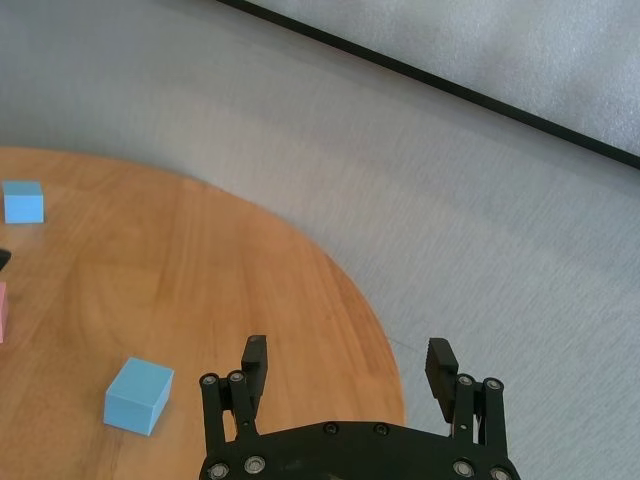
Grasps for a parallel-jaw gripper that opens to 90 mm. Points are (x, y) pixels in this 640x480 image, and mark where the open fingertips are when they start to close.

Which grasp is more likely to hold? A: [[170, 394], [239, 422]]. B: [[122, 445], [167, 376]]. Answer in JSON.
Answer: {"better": "B", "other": "finger_hits_object"}

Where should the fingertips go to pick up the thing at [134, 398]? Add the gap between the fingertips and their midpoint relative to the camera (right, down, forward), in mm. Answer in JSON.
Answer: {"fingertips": [[98, 391], [178, 417]], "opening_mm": 55, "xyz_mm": [-119, 107, 257]}

